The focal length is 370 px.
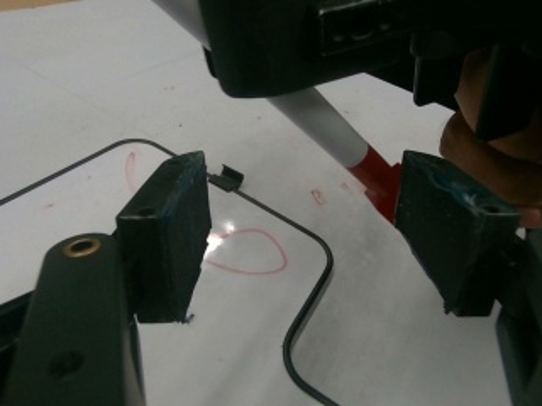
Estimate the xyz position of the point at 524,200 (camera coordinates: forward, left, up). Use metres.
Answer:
(0.125, -0.089, 0.001)

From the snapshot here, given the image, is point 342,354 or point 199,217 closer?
point 199,217

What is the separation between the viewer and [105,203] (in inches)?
8.19

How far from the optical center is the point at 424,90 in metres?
0.117

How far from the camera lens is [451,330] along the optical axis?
0.199 meters

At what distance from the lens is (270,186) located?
0.255 m

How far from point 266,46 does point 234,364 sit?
0.135m

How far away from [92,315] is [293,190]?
0.673 feet

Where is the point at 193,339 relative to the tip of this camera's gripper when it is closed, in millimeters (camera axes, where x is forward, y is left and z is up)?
(56, 43, -65)

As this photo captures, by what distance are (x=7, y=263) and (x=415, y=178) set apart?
0.178 m

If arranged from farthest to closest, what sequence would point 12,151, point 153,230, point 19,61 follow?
point 19,61 → point 12,151 → point 153,230

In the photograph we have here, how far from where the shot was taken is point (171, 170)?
0.324 ft

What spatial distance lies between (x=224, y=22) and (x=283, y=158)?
218 mm

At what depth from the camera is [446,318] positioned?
0.669ft

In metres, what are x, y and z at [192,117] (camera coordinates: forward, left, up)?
(0.296, 0.062, 0.068)

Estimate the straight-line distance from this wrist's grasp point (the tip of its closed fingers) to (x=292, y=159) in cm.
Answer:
17.8

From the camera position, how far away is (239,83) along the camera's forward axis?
71mm

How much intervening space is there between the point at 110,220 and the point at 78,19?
11.44 inches

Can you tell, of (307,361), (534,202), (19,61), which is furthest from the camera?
(19,61)

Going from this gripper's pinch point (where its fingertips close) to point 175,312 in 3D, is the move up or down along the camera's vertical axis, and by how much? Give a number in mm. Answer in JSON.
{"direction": "down", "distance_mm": 29}

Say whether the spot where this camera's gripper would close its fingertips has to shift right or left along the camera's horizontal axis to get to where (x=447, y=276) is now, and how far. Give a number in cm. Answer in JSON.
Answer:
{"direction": "right", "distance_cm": 3.2}

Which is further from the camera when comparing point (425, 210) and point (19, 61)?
point (19, 61)

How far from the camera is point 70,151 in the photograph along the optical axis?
0.238 m

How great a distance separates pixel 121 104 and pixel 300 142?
0.472ft

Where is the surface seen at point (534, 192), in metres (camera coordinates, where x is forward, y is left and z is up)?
(0.122, -0.091, 0.004)

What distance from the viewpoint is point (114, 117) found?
0.273 meters

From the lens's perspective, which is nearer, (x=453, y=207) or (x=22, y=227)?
(x=453, y=207)
